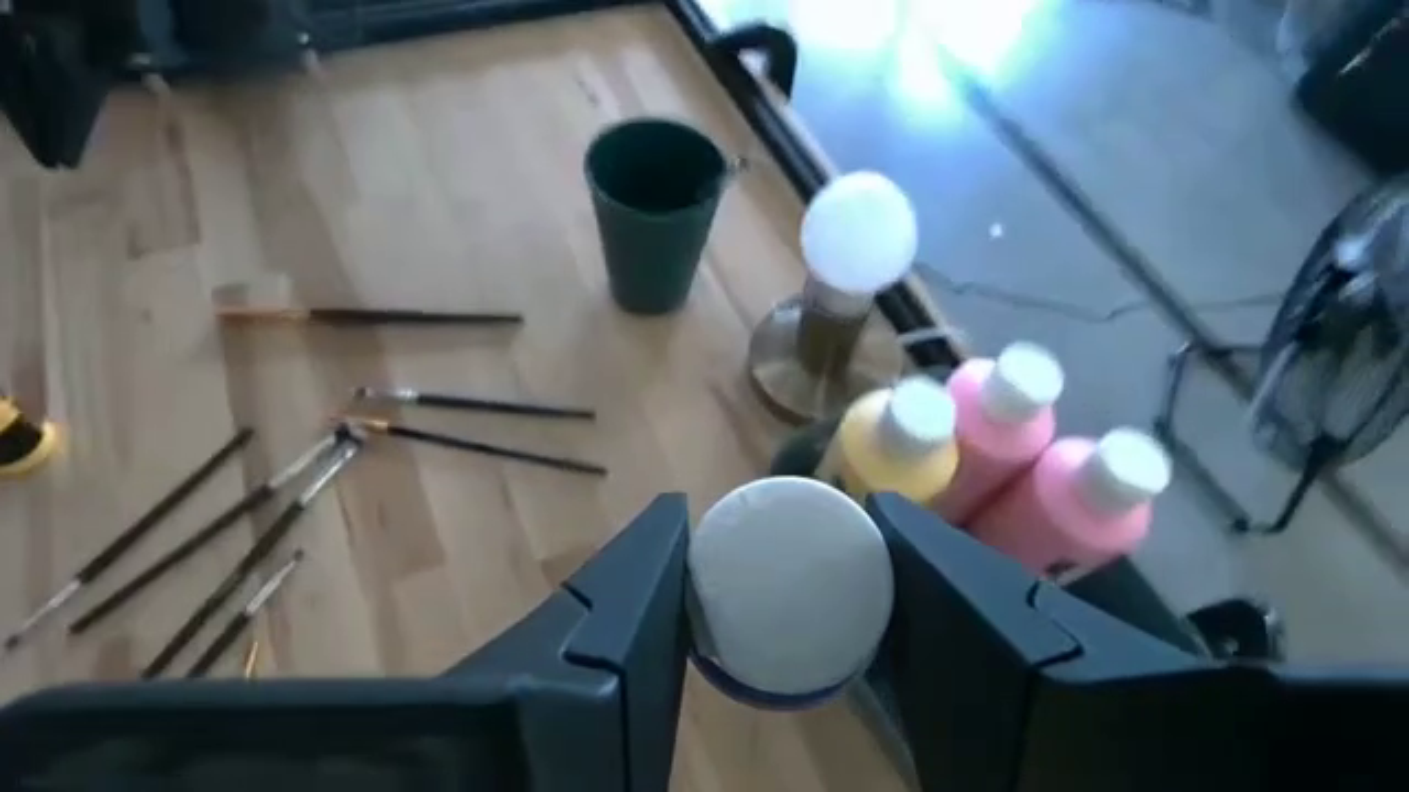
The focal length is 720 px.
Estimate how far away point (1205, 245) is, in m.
1.859
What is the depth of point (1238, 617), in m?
0.392
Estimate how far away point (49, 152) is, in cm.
30.2
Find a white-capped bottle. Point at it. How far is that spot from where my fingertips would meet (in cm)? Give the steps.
Where the fingertips would meet: pixel (787, 516), depth ≈ 10.9 cm
White-capped bottle: pixel (787, 577), depth ≈ 8.9 cm
Ahead = object depth - fingertip depth = 8.9 - 10.9 = -2.0 cm
Right of the fingertips ≈ -0.2 cm
Down from the fingertips ≈ 0.4 cm
Distance = √(ahead² + right² + down²) = √((-2.0)² + (-0.2)² + 0.4²) = 2.0 cm
